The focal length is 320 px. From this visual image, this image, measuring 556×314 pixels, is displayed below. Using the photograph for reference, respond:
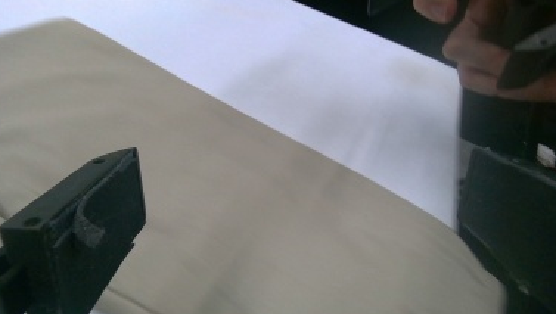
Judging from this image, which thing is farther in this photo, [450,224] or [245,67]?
[245,67]

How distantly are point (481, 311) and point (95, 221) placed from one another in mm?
240

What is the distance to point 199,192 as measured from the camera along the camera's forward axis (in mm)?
218

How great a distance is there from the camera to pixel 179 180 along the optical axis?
219 millimetres

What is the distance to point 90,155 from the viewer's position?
215mm

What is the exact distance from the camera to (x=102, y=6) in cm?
36.4

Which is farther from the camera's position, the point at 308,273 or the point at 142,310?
the point at 308,273

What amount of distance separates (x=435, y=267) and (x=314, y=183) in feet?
0.337

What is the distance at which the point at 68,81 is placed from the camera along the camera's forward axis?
0.257m

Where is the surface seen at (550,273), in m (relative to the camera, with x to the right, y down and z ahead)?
(0.056, 0.024, 0.067)

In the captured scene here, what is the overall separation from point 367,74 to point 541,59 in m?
0.262

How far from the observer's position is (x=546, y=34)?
15.4cm

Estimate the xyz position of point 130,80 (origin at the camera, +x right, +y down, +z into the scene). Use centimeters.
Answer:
(-13.2, -6.9, 28.1)

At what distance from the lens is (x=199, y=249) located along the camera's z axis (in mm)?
191

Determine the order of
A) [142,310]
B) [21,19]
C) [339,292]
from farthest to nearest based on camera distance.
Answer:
1. [21,19]
2. [339,292]
3. [142,310]

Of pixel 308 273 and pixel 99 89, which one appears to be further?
pixel 99 89

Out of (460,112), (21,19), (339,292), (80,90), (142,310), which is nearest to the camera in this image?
(142,310)

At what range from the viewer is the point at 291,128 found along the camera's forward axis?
0.295 meters

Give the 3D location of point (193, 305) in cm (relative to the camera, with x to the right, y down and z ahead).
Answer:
(-4.5, 7.9, 16.9)

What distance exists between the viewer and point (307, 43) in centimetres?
42.7

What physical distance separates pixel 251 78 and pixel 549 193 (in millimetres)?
296

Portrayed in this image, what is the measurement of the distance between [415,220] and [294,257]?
110 mm

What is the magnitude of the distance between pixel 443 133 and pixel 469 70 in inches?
4.65
